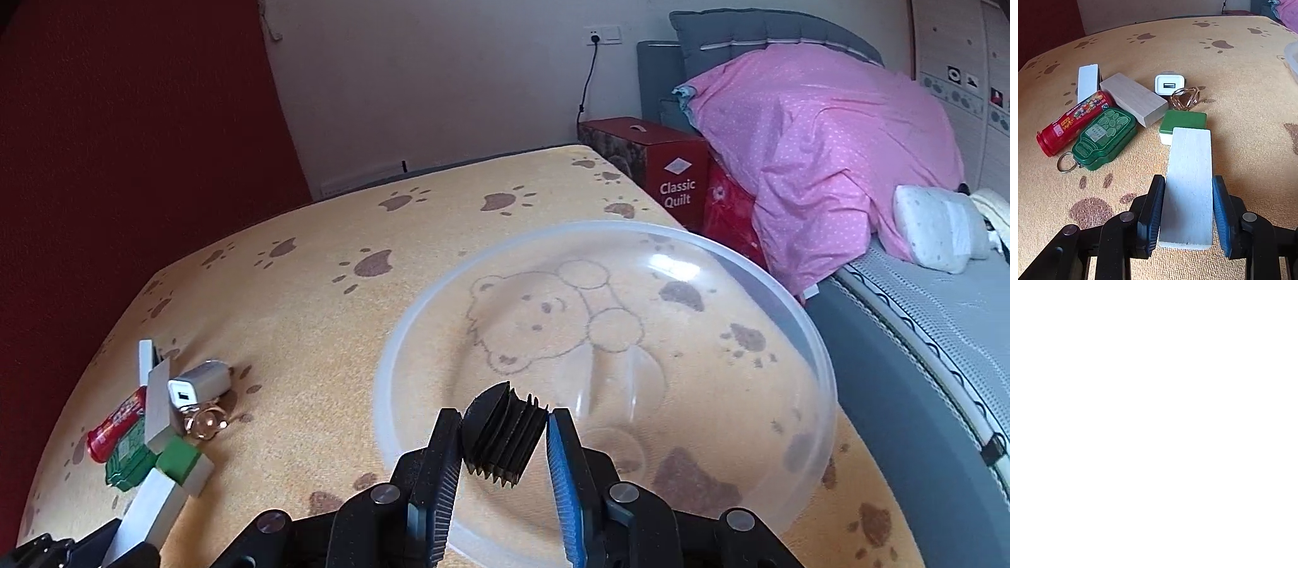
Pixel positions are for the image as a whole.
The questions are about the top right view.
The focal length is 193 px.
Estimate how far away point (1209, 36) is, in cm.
35.8
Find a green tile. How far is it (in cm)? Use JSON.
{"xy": [1183, 120], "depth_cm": 17.0}
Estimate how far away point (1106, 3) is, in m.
1.206
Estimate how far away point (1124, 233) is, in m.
0.068
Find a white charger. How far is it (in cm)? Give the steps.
Pixel: (1169, 84)
Opposite edges: (1154, 85), (1184, 85)
Apparent size = 1184 - 1154 = 30 px
True size ≈ 3.1 cm
Depth = focal length * true size / apparent size = 193 * 3.1 / 30 = 19.9 cm
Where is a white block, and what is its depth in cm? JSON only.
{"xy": [1088, 79], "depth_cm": 21.2}
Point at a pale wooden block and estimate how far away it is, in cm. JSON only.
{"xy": [1189, 184], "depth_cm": 11.5}
